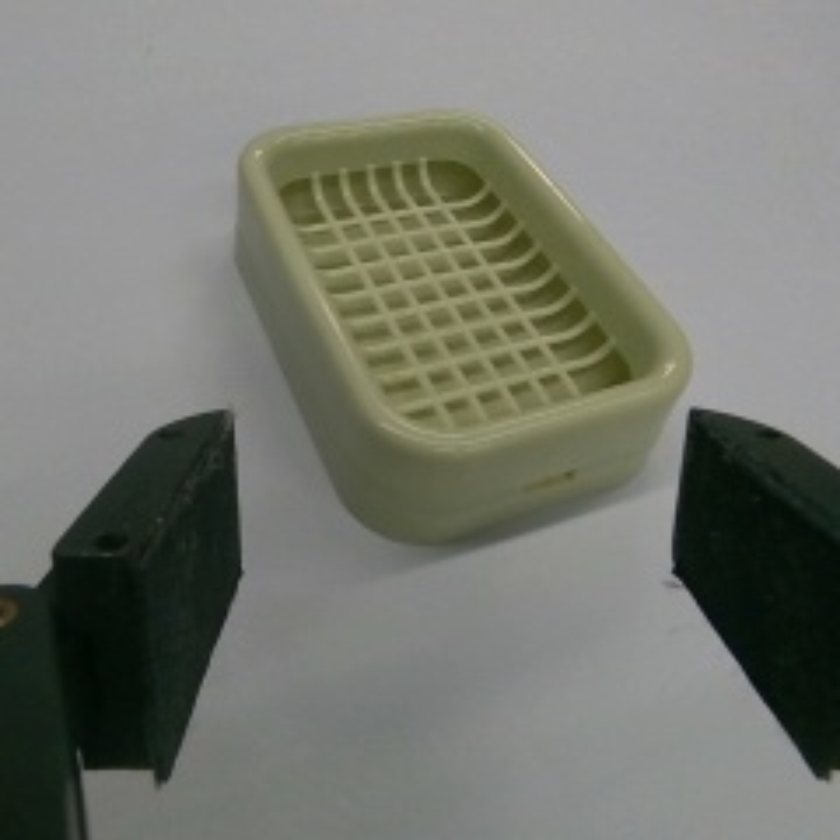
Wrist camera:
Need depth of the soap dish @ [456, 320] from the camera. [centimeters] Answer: approx. 19.7 centimeters
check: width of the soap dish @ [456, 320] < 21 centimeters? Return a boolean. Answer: true
